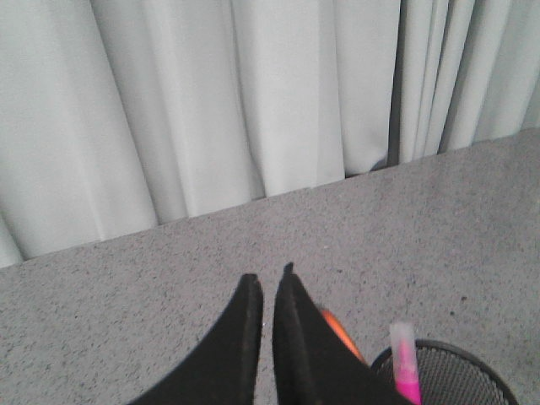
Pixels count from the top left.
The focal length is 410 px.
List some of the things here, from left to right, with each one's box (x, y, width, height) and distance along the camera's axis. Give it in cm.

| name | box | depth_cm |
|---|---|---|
| white curtain | [0, 0, 540, 267] | 44.3 |
| black mesh cup | [371, 340, 147, 65] | 27.4 |
| pink marker | [390, 322, 31, 83] | 26.4 |

